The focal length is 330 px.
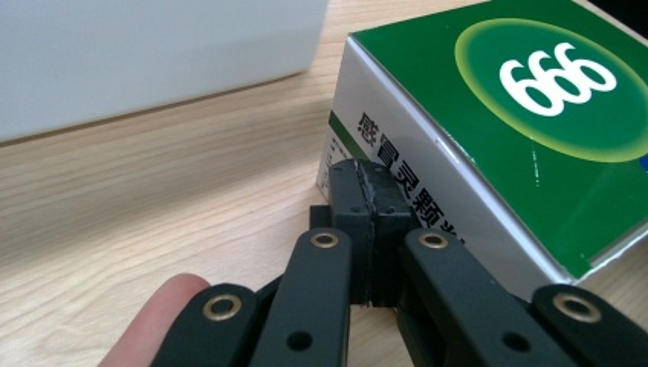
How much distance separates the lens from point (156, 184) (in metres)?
0.134

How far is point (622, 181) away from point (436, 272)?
0.154 ft

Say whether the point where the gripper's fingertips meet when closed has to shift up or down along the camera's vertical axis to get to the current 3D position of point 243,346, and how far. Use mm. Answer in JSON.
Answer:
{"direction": "down", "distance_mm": 18}

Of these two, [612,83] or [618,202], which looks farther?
[612,83]

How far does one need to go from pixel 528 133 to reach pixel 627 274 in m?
0.134

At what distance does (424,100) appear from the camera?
7.6cm

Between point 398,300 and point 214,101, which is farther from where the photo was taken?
point 214,101

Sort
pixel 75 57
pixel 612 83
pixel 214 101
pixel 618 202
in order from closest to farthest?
pixel 618 202 → pixel 612 83 → pixel 75 57 → pixel 214 101

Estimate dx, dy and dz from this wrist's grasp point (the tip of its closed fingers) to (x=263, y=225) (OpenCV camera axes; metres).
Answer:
(-0.034, 0.009, 0.020)

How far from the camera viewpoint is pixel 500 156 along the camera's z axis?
7.0 centimetres

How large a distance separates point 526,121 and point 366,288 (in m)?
0.055

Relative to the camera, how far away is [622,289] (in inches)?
5.83

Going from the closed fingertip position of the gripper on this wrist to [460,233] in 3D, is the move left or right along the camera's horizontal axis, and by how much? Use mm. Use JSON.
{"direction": "right", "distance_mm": 22}

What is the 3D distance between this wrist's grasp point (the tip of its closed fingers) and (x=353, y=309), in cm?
4.0

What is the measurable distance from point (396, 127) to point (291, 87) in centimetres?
11.3

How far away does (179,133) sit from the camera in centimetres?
15.1

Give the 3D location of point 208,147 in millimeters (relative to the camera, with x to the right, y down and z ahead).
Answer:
(-52, -16, 150)

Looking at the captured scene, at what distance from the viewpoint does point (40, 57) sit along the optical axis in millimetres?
112

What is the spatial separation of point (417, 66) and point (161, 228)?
105 millimetres

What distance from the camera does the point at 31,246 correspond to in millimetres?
112

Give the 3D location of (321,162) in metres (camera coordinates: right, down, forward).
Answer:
(-0.001, -0.009, 0.137)

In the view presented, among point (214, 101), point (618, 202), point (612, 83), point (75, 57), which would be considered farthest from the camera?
point (214, 101)

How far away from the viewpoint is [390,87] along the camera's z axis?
0.080 meters

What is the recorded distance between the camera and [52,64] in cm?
11.6

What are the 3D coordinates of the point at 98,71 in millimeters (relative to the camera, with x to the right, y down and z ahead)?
(-86, -43, 126)

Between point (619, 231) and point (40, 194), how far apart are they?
0.174 meters

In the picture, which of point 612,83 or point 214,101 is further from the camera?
point 214,101
